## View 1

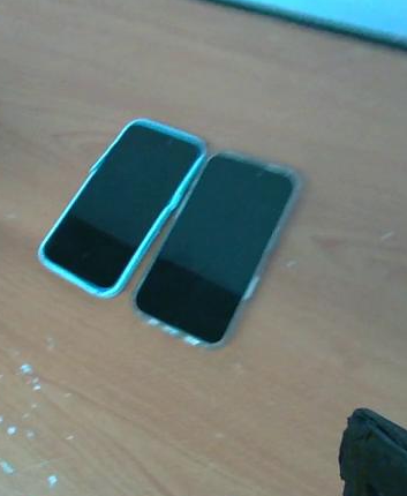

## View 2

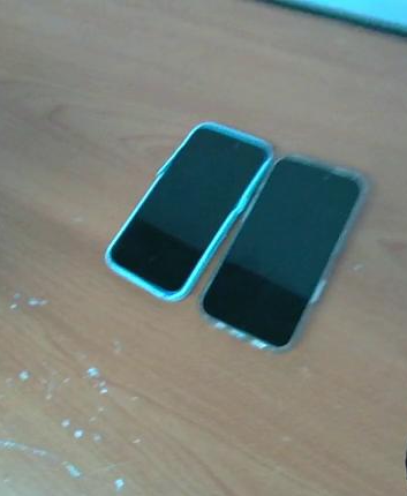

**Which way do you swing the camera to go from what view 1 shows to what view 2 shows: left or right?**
left

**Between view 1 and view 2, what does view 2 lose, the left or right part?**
right

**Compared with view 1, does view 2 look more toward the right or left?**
left

